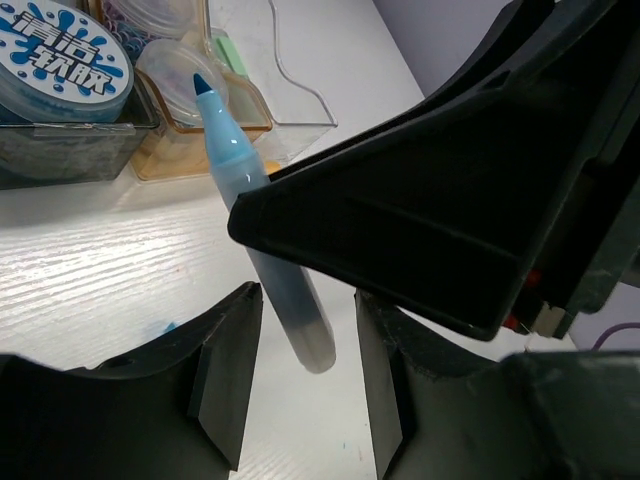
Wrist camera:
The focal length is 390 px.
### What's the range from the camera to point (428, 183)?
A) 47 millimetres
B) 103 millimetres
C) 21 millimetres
B)

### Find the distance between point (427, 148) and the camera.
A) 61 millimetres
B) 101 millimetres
B)

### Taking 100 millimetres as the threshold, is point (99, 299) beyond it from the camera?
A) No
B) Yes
B)

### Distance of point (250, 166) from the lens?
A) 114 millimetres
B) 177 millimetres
A)

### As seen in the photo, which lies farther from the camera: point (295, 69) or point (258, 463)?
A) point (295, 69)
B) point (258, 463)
A)

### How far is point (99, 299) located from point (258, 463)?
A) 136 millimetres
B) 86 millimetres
A)

